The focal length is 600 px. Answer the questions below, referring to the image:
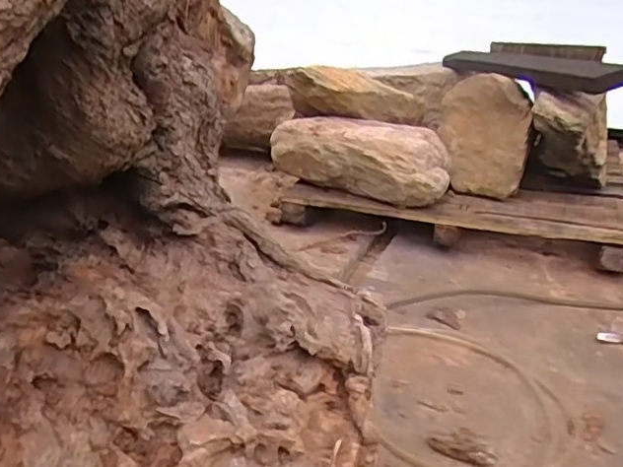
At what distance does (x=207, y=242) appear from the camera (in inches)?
23.09

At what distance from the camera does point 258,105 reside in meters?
2.213

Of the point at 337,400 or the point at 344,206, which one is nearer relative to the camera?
the point at 337,400

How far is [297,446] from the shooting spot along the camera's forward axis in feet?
1.739

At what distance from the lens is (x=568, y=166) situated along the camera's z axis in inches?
65.22

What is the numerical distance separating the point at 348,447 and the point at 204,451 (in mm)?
187

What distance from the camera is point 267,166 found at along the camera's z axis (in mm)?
2303

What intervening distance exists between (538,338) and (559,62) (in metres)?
0.792

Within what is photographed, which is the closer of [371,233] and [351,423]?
[351,423]

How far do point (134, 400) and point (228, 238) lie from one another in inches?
7.56

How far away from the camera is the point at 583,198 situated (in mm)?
1662

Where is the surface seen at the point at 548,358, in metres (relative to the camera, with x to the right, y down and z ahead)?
(0.456, 0.240, 1.134)

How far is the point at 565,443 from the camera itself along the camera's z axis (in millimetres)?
920

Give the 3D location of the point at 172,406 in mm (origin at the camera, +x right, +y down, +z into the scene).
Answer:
(-106, 131, 461)

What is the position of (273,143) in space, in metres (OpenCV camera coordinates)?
(-0.113, -0.269, 1.800)

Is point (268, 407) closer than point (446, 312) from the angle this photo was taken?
Yes

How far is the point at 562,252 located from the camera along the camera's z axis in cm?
153.9

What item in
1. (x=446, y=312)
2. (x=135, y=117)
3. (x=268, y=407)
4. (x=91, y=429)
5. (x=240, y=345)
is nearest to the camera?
(x=91, y=429)

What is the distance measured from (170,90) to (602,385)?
923 mm

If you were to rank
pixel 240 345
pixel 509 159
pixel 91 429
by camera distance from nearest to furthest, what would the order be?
pixel 91 429 < pixel 240 345 < pixel 509 159

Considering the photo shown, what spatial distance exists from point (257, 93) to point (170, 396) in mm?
1849

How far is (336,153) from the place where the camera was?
1594 millimetres

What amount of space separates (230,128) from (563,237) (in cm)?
129.1
